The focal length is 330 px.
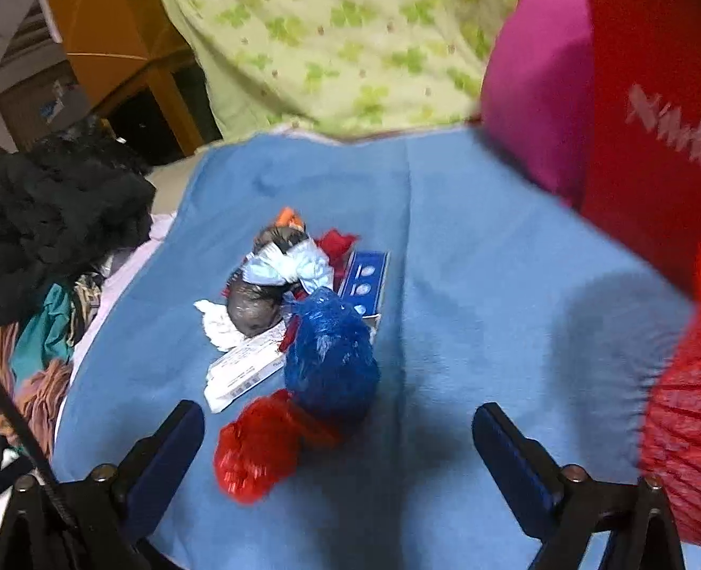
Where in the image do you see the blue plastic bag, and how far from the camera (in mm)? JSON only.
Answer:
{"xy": [331, 358], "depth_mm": 194}

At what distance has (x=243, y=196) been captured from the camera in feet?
2.042

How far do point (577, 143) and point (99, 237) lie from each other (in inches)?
34.49

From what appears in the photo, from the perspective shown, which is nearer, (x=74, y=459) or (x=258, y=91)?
(x=74, y=459)

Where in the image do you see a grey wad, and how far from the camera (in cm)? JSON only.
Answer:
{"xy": [253, 307], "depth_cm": 28.7}

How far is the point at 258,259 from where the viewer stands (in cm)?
28.1

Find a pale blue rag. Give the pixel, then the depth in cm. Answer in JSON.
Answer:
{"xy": [291, 267], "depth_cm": 27.3}

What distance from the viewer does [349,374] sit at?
0.201 metres

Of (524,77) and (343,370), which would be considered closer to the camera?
(343,370)

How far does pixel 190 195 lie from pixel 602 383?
0.778 metres

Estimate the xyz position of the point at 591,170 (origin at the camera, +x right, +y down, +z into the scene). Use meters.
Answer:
(0.270, -0.132, 0.277)

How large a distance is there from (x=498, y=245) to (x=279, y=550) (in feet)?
1.141

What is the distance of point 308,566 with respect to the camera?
160mm

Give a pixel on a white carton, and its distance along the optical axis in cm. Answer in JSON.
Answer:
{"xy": [245, 371], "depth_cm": 27.8}

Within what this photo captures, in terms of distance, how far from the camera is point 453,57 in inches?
26.83

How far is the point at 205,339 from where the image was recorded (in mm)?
353

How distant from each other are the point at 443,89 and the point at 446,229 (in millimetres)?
566

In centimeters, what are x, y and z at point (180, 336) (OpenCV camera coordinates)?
(-21.3, 6.3, 37.0)

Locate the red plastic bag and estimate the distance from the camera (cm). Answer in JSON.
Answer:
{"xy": [259, 451], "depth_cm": 19.8}

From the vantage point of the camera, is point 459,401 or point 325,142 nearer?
point 459,401

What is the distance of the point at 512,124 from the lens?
0.408 m

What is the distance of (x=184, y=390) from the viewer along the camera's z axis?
30.4 centimetres
